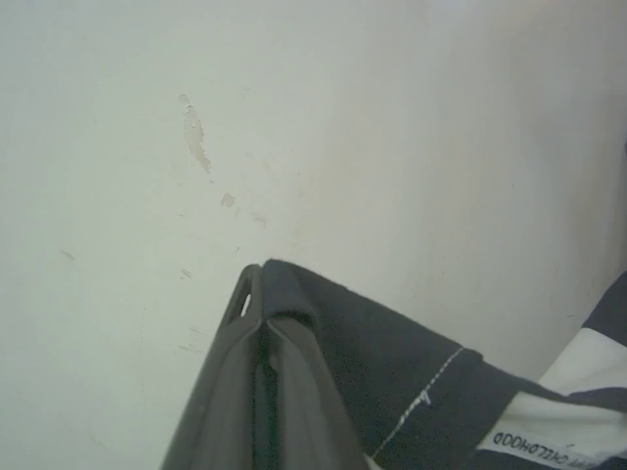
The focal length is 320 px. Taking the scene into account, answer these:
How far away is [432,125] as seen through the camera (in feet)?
1.79

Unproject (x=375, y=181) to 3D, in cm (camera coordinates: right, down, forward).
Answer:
(8.9, -7.7, 48.0)

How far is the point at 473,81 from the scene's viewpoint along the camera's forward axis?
60.0 cm

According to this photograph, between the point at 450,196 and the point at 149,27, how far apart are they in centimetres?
48.8

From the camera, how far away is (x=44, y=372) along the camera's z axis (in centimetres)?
31.9

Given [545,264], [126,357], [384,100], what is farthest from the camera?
[545,264]

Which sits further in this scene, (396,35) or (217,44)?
(396,35)

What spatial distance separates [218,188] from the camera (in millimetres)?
392

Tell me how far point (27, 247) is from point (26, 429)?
0.20 m

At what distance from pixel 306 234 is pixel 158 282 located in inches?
7.70

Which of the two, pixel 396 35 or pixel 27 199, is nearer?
pixel 27 199

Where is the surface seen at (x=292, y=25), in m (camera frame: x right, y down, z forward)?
(-0.029, -0.299, 0.449)

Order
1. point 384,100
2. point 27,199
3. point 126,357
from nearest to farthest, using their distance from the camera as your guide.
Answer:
1. point 27,199
2. point 126,357
3. point 384,100

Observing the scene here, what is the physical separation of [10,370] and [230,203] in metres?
0.30

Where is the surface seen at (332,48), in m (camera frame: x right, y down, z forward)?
(0.028, -0.277, 0.476)

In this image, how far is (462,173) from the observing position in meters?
0.55

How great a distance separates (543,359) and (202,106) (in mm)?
768

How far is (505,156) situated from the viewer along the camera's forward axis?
24.65 inches

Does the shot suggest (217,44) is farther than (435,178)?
No

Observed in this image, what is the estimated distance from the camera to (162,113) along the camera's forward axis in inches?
14.75

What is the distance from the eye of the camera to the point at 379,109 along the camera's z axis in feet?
1.66

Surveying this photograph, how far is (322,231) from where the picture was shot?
1.464 feet

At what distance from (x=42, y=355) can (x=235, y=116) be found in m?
0.36
